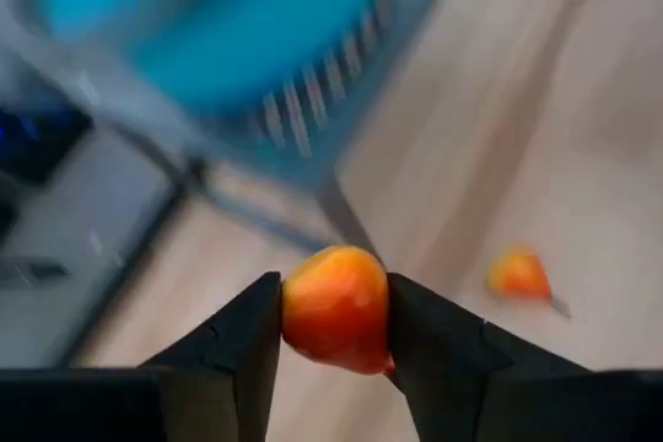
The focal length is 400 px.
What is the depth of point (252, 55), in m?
0.169
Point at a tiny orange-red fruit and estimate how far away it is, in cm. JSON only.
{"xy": [334, 318], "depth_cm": 9.5}
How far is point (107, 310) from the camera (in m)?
0.387
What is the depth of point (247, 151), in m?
0.181
